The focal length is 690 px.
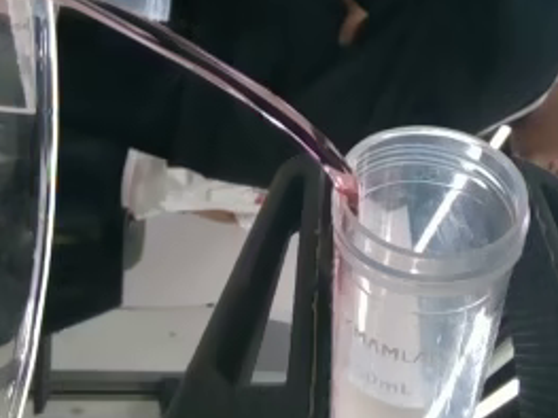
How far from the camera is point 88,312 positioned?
779 mm

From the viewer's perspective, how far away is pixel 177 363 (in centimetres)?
185.5

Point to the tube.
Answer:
(421, 329)

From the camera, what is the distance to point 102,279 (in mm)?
793

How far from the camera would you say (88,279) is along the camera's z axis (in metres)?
0.797

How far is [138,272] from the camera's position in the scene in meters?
3.444

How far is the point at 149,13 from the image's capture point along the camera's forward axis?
0.283 m

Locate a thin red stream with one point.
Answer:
[160,43]

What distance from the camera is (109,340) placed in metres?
1.880
